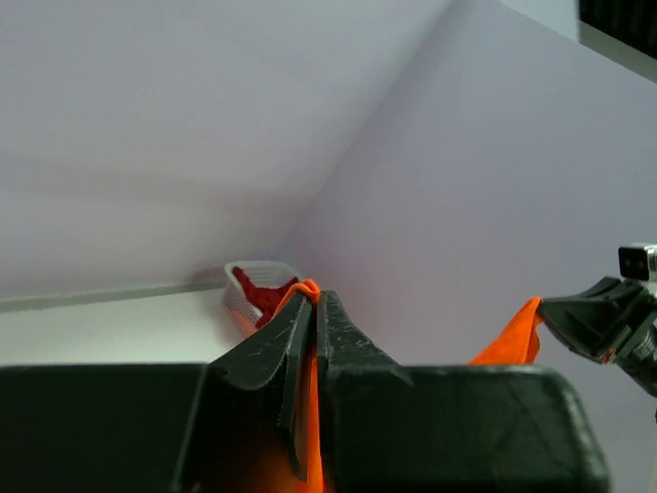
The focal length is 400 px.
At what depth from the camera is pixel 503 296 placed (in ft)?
2.871

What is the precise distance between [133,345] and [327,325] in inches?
30.75

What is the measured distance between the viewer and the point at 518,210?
2.778 feet

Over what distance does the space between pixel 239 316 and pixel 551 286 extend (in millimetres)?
694

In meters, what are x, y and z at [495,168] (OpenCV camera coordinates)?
(0.355, -0.181, 0.867)

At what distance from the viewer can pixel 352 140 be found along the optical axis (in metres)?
1.048

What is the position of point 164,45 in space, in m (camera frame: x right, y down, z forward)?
(-0.239, -0.296, 0.569)

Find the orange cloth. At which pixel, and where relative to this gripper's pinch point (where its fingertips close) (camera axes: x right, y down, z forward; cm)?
(309, 293), offset (-0.2, -0.2, -1.3)

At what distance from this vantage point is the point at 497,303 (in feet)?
2.897

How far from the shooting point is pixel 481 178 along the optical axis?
2.898 feet

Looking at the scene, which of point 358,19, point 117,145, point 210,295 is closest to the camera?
point 117,145

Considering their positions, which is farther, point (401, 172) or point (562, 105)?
point (401, 172)

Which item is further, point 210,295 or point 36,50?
point 210,295

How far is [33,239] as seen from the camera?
0.657m

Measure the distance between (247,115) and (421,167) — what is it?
42.6 cm

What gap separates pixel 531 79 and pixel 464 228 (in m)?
0.333

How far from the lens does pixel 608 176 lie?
0.755m

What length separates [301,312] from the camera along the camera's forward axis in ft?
0.376
